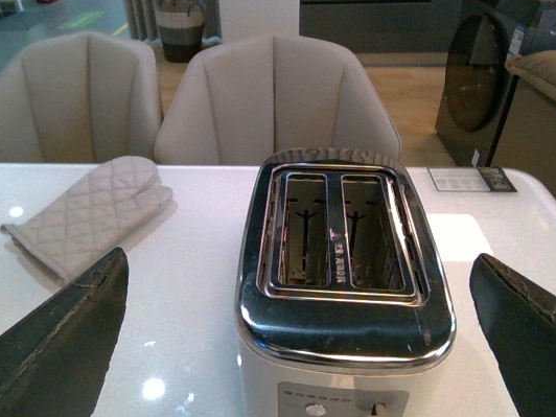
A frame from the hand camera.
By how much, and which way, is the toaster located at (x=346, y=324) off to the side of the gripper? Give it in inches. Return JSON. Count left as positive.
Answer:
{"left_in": -1.7}
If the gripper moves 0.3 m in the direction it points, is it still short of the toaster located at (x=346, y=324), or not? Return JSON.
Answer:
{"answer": false}
